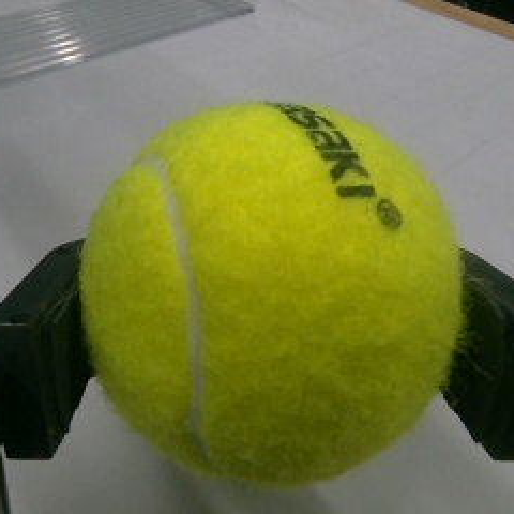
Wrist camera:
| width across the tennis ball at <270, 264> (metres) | 0.050 |
